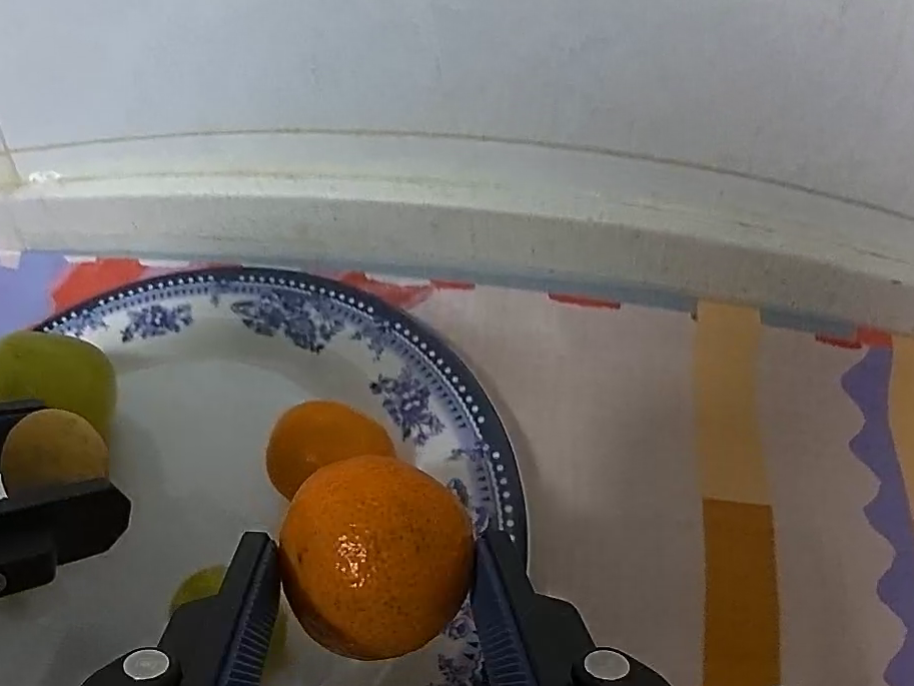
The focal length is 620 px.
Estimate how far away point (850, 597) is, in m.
0.14
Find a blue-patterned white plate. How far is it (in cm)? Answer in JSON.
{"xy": [212, 355], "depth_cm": 21.9}
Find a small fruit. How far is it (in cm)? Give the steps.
Pixel: (312, 436)
Opposite edges: (266, 464), (370, 419)
Apparent size = sqrt((370 - 266)**2 + (464 - 419)**2) = 113 px
Real size ~ 3.1 cm
Distance from the camera = focal length * real size / apparent size = 620 * 3.1 / 113 = 17.0 cm
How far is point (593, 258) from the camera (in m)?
0.20
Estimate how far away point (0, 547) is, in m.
0.10
